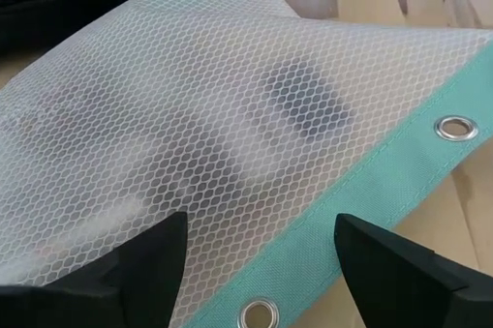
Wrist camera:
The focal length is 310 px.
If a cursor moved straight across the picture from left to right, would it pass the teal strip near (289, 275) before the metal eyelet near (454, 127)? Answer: yes
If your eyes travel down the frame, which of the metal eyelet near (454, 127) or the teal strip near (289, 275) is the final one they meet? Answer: the teal strip
